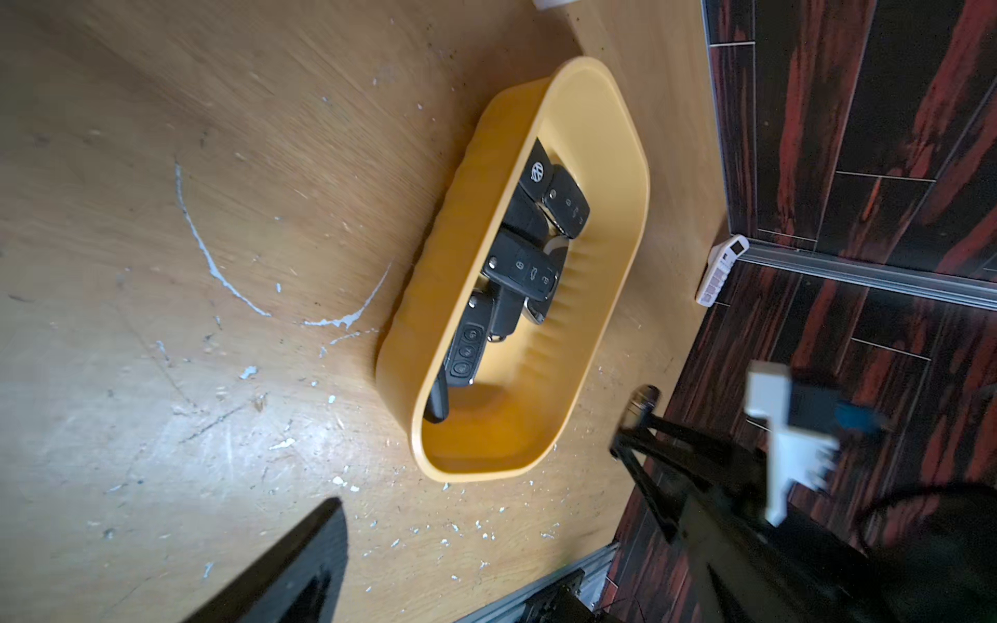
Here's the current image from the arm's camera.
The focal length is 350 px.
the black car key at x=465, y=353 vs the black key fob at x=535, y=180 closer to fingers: The black car key
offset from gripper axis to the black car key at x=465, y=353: Left: 0.033 m, down: 0.051 m
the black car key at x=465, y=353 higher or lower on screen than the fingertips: Higher
